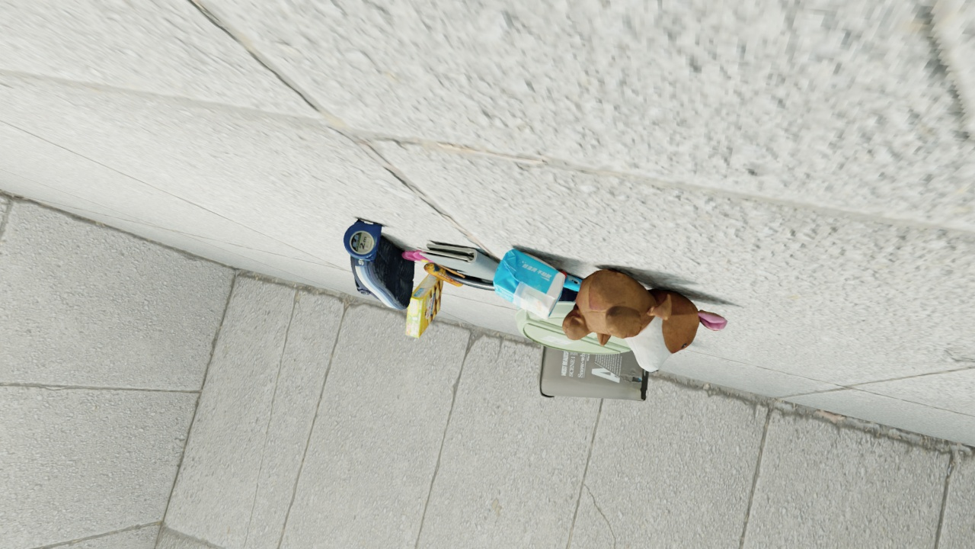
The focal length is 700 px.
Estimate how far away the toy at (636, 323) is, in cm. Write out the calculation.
Edges: (589, 274), (720, 330)
Actual span ≈ 19.0 cm
Apparent span = √((720 − 589)² + (330 − 274)²) = 142 px
Depth = focal length × actual span / apparent span = 700 × 19.0 / 142 = 93.7 cm
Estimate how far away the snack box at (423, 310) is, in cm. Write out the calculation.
Edges: (437, 278), (408, 336)
Actual span ≈ 12.9 cm
Apparent span = √((437 − 408)² + (336 − 278)²) = 65 px
Depth = focal length × actual span / apparent span = 700 × 12.9 / 65 = 138.9 cm
